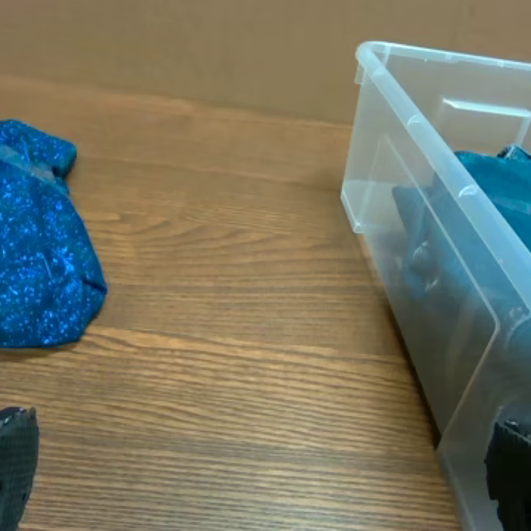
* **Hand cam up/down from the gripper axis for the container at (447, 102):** Up
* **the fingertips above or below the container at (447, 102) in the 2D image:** Below
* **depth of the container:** 42.9 centimeters
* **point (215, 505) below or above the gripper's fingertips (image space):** Below
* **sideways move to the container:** 16.2 centimeters to the right
